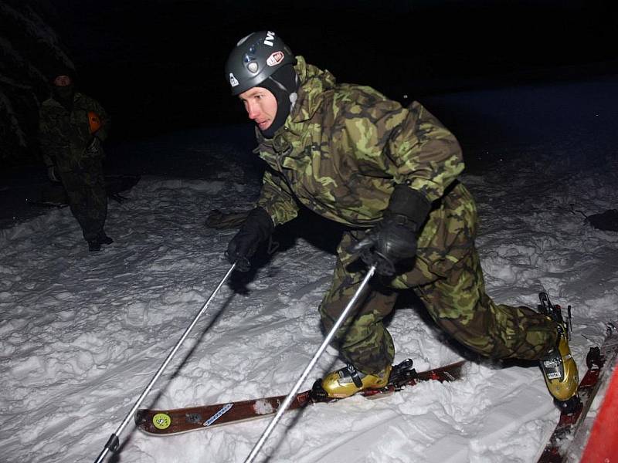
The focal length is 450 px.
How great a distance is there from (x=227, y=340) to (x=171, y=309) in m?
0.95

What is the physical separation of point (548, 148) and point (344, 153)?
901 centimetres

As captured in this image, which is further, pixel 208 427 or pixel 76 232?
pixel 76 232

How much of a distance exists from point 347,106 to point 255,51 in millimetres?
685

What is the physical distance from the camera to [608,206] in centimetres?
662

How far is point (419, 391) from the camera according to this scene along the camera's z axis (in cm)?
340

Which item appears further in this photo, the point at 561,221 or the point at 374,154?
the point at 561,221

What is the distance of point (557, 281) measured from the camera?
15.4 feet

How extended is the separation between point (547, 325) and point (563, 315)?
3.54ft

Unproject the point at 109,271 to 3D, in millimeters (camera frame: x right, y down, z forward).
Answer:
(-2601, 518, 5875)

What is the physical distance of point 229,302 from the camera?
4.93 metres

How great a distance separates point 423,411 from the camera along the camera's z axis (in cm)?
325

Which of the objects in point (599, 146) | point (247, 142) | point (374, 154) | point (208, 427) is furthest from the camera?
point (247, 142)

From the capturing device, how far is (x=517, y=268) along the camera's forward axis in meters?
4.98

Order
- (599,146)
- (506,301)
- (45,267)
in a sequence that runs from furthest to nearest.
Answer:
(599,146) > (45,267) > (506,301)

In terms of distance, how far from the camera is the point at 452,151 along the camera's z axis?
7.65 ft

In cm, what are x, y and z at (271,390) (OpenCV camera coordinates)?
(-30, 127, 359)

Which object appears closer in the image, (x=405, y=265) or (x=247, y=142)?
(x=405, y=265)

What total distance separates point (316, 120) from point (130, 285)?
12.6ft

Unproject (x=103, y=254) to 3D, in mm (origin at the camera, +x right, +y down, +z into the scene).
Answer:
(-2923, 325, 6430)

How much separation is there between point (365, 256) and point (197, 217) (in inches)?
219

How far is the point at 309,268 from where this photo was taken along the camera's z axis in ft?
18.4

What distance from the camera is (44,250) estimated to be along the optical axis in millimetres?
6559
